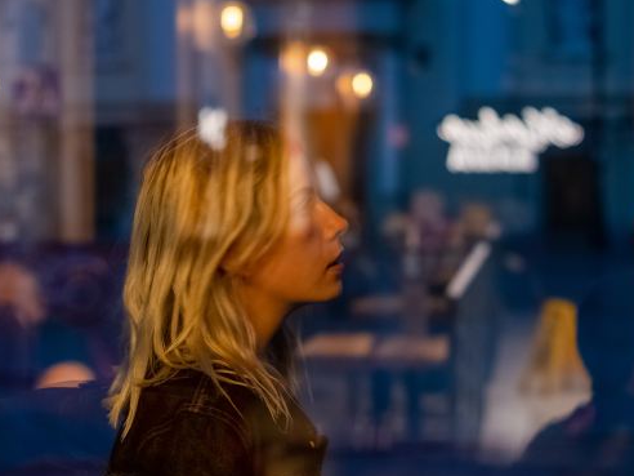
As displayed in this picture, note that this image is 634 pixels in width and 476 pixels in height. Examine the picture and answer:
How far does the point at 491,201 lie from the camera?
10.2 metres

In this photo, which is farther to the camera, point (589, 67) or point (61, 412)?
point (589, 67)

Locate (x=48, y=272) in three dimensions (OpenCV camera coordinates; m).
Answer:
(-2.38, 0.31, 11.19)

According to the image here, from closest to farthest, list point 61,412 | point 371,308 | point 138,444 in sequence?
point 138,444, point 61,412, point 371,308

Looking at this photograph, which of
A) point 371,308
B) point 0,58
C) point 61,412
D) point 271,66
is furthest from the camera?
point 0,58

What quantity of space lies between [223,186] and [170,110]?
31.0 ft

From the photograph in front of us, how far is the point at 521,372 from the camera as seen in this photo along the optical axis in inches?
246

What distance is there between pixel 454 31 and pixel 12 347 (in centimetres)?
473

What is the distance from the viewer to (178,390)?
1.31 meters

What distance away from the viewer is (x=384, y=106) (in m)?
12.1

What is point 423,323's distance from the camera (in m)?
6.78

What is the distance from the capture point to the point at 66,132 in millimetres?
12904

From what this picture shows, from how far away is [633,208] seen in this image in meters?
10.7

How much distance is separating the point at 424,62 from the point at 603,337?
8325mm

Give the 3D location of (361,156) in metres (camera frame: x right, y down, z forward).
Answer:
(0.44, -0.81, 12.64)

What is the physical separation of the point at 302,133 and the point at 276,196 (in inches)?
419

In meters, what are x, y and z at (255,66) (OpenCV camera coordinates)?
(-0.55, -1.53, 11.30)

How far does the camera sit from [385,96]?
12285 mm

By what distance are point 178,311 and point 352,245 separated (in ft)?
28.0

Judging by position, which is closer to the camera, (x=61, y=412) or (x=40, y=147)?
(x=61, y=412)

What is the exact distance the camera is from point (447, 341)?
6.50 m

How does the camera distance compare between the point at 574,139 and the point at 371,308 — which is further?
the point at 574,139

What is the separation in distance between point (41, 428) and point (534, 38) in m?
8.70
